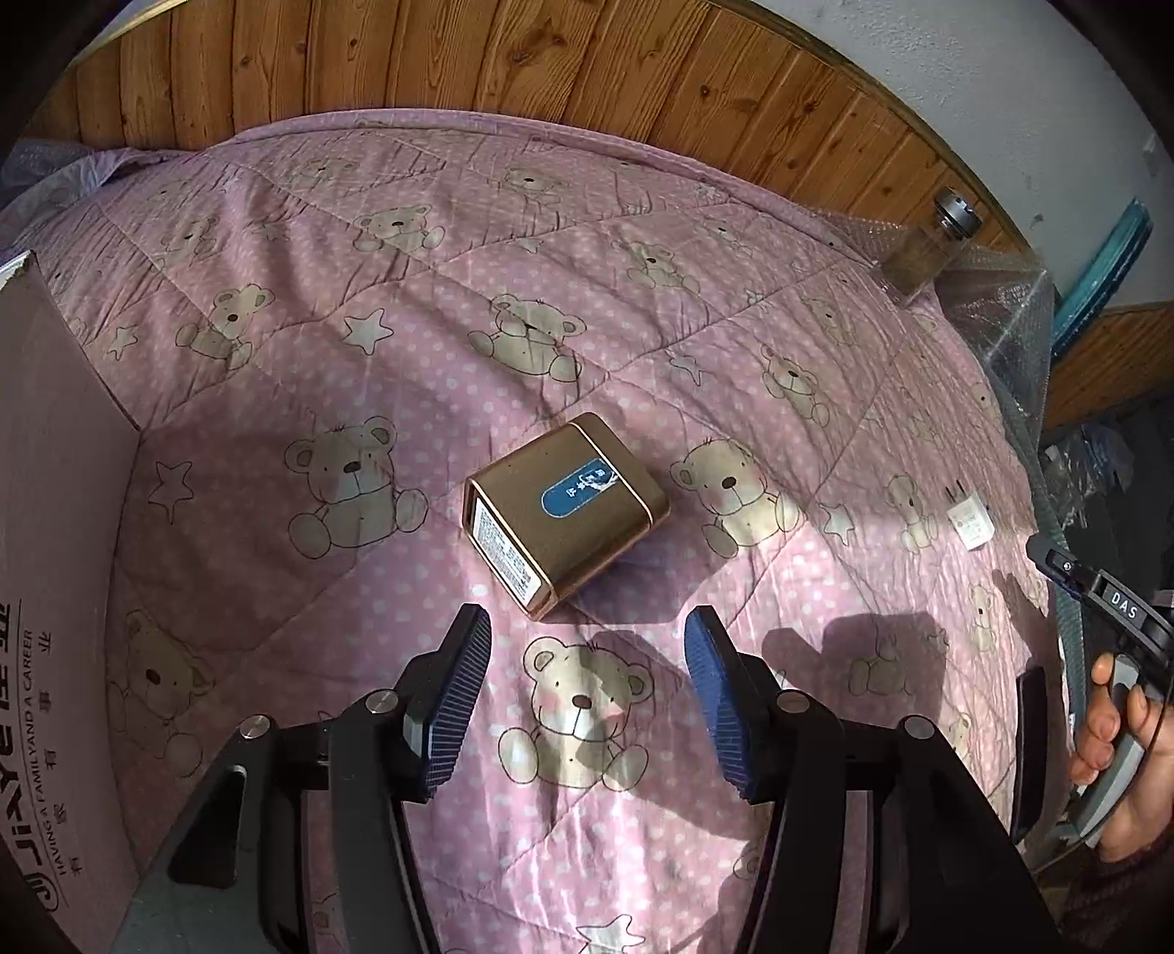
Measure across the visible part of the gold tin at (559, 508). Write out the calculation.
Real span ~ 4.7 cm
Edges: (513, 450), (605, 566)
Span in the image = sqrt((605 - 513)**2 + (566 - 450)**2) = 148 px
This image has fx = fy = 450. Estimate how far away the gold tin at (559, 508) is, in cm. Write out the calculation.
Depth = focal length * real span / span in the image = 450 * 4.7 / 148 = 14.3 cm
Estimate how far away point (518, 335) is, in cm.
22.2
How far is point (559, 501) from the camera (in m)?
0.139
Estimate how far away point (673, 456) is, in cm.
21.8
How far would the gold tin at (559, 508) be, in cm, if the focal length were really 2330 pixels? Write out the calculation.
Depth = focal length * real span / span in the image = 2330 * 4.7 / 148 = 74.0 cm
